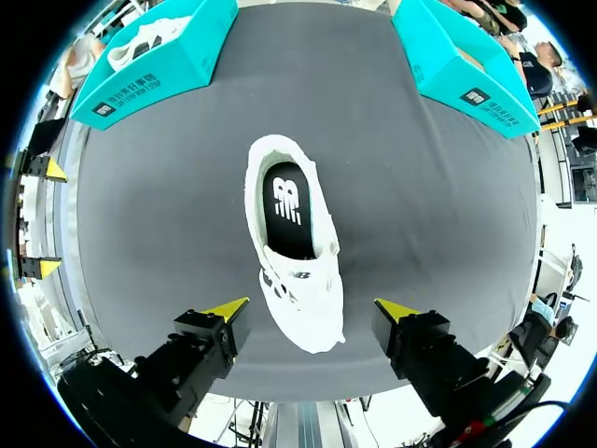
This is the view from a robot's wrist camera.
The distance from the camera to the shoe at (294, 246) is 0.246 m.
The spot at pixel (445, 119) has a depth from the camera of 0.282 m.
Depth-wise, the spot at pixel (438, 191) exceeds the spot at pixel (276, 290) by 0.063 m.
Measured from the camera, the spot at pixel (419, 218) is 0.292 m away.
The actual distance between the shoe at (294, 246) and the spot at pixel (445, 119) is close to 0.379 m.
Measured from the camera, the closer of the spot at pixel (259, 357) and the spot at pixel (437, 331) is the spot at pixel (437, 331).
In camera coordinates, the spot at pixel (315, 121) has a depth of 0.268 m.
